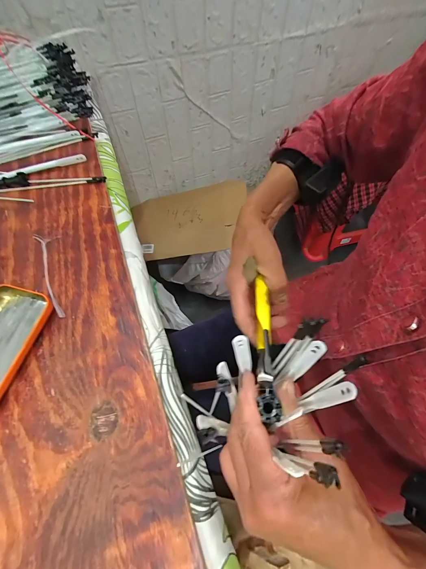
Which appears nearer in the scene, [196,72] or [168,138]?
[196,72]

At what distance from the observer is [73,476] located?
9.22 inches

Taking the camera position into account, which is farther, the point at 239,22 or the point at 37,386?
the point at 239,22

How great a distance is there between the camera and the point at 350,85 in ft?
3.50

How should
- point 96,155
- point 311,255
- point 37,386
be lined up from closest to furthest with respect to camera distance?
point 37,386 → point 96,155 → point 311,255

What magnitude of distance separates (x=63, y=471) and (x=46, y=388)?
0.259 ft

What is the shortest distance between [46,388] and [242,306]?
225mm

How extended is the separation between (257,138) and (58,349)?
3.624 feet

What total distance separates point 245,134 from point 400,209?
991mm

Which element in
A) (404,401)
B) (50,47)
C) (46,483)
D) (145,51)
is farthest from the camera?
(145,51)

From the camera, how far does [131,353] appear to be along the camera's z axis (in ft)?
0.93

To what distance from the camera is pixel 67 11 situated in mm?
601

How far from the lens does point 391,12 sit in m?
0.86

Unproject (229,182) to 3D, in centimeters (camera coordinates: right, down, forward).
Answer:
(6.2, -39.0, 98.7)

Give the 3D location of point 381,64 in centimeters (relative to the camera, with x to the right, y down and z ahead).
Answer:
(68.5, -88.9, 104.1)

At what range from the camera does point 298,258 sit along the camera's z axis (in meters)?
1.28

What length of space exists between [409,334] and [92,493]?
0.30 meters

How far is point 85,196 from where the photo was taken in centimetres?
39.6

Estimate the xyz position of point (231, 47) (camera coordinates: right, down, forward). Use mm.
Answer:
(58, -724, 785)

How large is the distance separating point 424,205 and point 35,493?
1.305 feet

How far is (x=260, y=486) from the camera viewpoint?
0.558ft

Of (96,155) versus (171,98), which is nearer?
(96,155)

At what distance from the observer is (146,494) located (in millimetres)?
227
